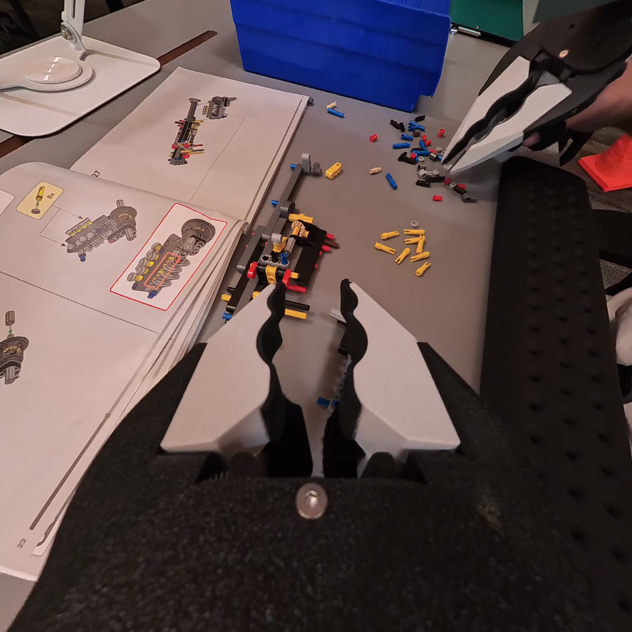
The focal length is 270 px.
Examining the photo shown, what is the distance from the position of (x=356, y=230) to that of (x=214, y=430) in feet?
0.807

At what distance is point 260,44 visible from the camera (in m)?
0.370

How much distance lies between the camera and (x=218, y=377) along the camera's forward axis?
8.1 cm

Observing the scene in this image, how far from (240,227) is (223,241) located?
21mm

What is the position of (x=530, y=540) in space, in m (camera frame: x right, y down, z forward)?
(0.039, 0.041, 0.048)

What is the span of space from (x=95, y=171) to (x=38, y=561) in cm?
31.2

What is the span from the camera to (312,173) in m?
0.303

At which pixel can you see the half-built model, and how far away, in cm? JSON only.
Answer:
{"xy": [277, 260], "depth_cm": 21.2}

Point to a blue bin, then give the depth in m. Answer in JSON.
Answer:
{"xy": [342, 47], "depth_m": 0.348}

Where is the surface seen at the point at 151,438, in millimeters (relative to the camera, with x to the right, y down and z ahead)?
(-40, 30, 64)

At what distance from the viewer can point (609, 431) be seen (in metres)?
0.179

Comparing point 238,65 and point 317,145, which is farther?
point 238,65

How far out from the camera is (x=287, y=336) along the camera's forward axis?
0.692 feet

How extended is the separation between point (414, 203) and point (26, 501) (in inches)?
15.31

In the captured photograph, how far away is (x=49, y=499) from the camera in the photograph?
0.489ft

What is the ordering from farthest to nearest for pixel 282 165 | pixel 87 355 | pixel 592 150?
pixel 592 150 → pixel 282 165 → pixel 87 355

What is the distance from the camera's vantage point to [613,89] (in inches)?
9.71

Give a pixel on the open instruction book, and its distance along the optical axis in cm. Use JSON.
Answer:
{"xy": [113, 260], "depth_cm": 21.7}

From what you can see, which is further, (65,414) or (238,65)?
(238,65)

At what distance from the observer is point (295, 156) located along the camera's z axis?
32.0 centimetres
